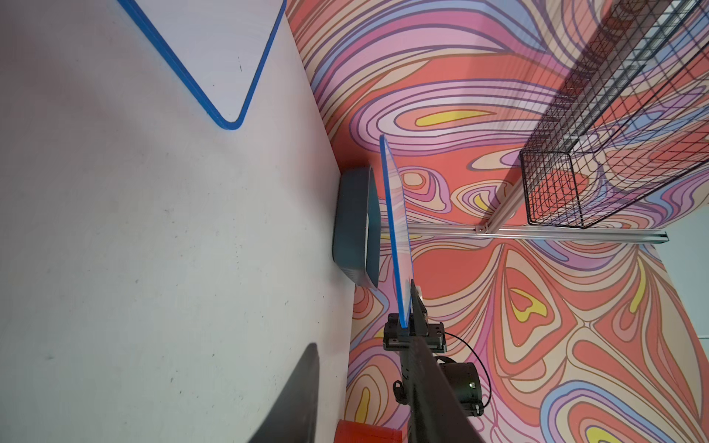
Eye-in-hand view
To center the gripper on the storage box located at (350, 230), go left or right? Left, no doubt.
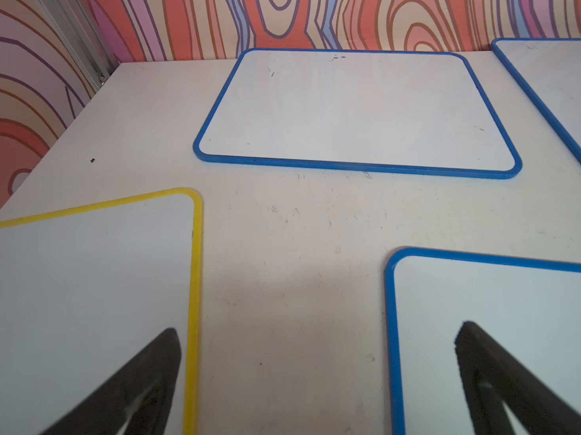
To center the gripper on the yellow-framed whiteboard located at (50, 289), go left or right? Left, no doubt.
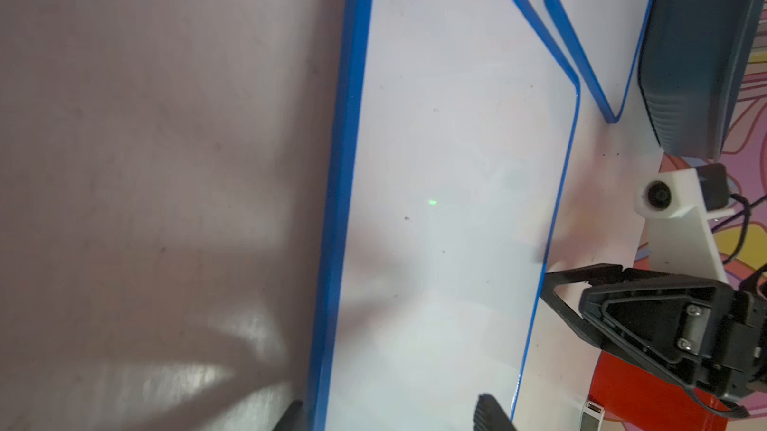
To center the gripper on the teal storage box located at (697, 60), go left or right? Right, no doubt.
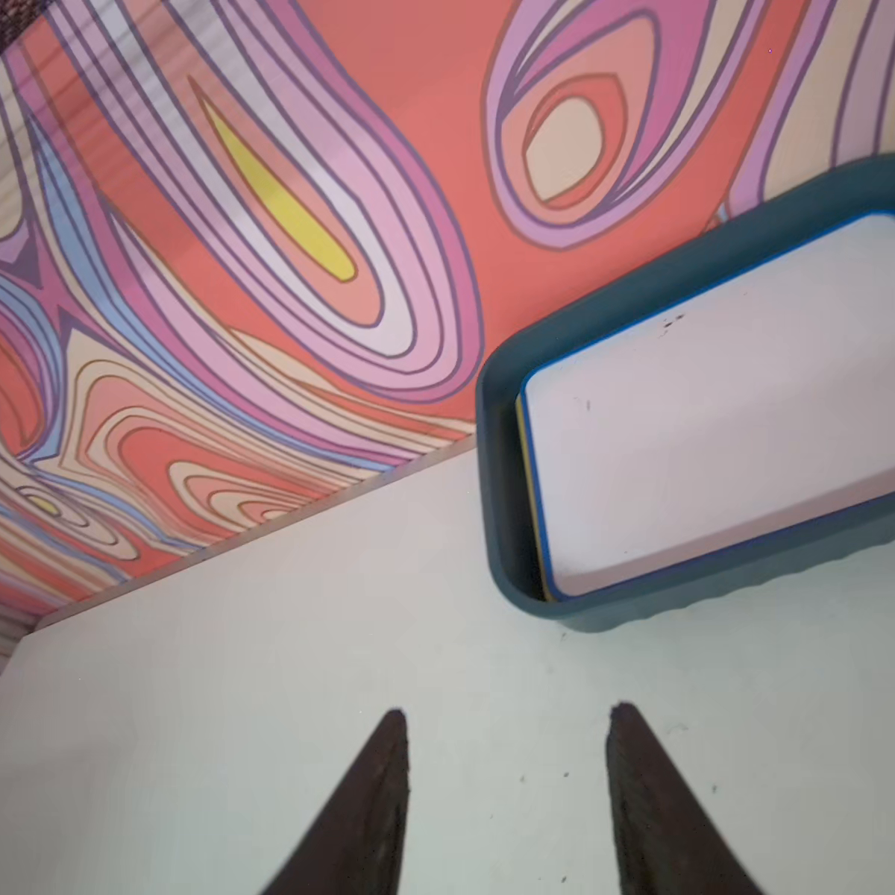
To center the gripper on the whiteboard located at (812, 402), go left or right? Right, no doubt.
